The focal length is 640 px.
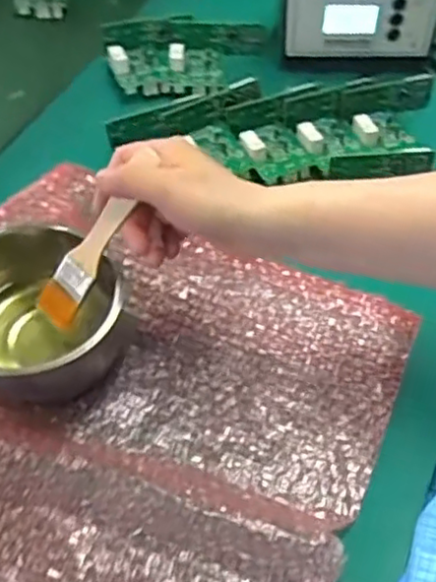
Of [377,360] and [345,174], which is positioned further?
[345,174]

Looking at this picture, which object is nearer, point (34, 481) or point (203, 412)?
point (34, 481)

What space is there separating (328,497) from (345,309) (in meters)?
0.155

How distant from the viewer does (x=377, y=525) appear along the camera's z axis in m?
0.420

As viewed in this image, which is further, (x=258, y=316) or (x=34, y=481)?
(x=258, y=316)

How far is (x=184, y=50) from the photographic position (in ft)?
2.236

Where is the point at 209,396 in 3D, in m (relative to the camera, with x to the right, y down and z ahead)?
(-0.006, 0.078, 0.471)

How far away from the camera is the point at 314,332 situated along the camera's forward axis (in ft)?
1.656

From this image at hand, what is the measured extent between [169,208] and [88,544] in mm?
218

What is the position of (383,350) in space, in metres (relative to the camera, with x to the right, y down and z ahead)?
(0.130, 0.047, 0.493)

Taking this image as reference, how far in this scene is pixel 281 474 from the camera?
439 millimetres

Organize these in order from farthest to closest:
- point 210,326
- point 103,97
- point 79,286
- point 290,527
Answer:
point 103,97, point 210,326, point 79,286, point 290,527

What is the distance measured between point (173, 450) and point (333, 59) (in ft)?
1.459

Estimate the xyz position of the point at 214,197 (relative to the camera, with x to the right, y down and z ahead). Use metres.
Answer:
(-0.002, -0.057, 0.396)

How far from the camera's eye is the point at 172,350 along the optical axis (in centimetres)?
49.3

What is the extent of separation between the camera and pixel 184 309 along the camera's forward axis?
0.517 metres

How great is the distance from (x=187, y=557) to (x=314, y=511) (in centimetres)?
8.9

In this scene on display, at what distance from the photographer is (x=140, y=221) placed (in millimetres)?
432

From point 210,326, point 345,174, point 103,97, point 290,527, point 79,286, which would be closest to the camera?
point 290,527

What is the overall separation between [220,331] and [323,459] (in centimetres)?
12.8

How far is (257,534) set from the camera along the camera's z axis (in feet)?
1.302

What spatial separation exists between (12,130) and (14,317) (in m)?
0.229

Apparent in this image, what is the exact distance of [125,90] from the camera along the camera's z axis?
2.133ft
